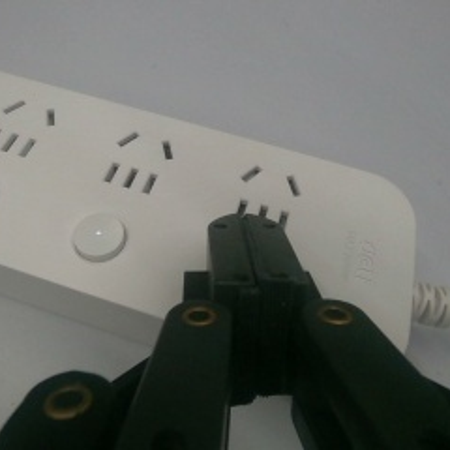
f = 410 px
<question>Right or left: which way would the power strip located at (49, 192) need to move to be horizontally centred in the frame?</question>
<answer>right</answer>
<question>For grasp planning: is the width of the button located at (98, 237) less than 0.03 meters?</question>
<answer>yes</answer>
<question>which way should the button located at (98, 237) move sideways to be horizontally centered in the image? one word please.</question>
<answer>right</answer>
